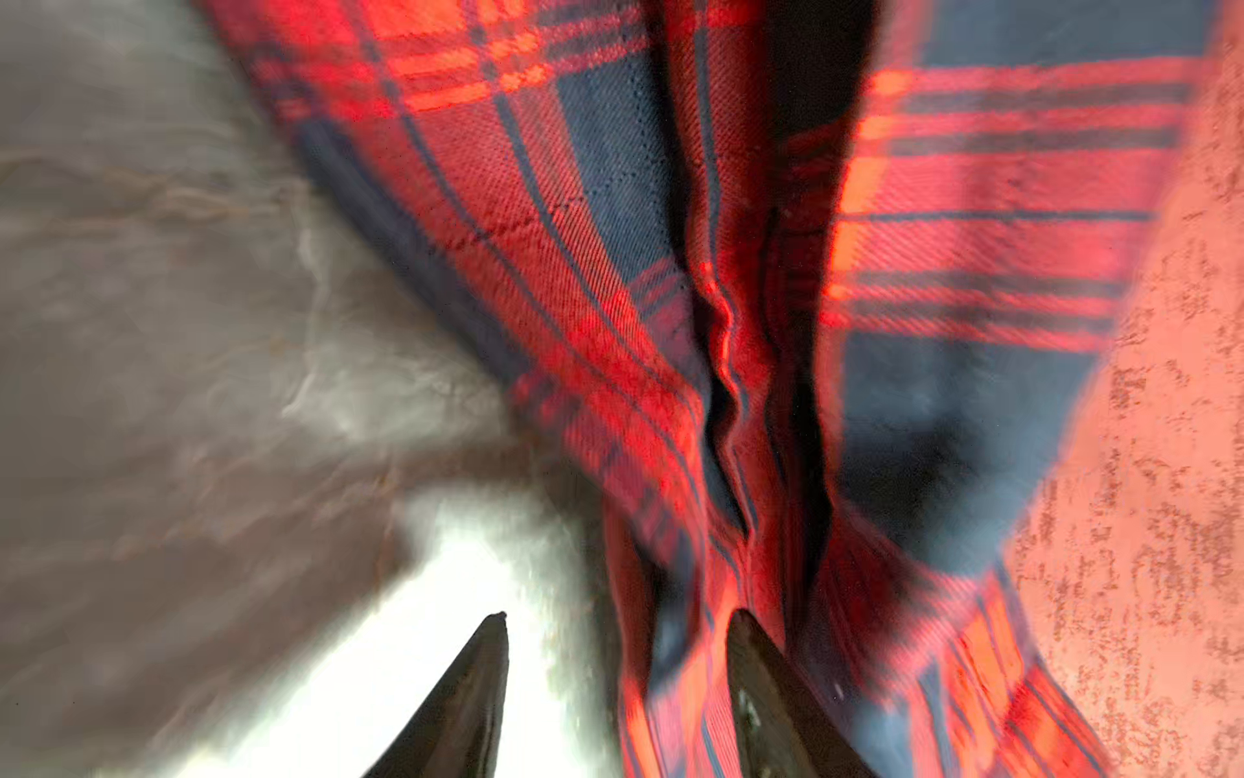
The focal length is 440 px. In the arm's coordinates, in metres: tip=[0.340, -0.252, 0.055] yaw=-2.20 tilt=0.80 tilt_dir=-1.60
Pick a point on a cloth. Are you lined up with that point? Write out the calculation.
Cloth: at (753, 377)
Going straight down, the gripper lands at: (517, 569)
Gap right in the picture ≈ 0.064 m
Gap up in the picture ≈ 0.051 m
Picture right, in the arm's axes = (cos(yaw), sin(yaw)) = (cos(-2.20), sin(-2.20)) = (-0.589, -0.808)
Picture up, in the arm's axes = (-sin(yaw), cos(yaw)) = (0.808, -0.589)
Move = gap right · picture right + gap up · picture up = 0.064 · (-0.589, -0.808) + 0.051 · (0.808, -0.589) = (0.004, -0.082) m
Goal = tip + move = (0.340, -0.252) + (0.004, -0.082) = (0.344, -0.334) m
Length of the move = √(0.004² + (-0.082)²) = 0.082 m
Lined up (within 0.02 m)? 0.082 ≥ 0.02, so no
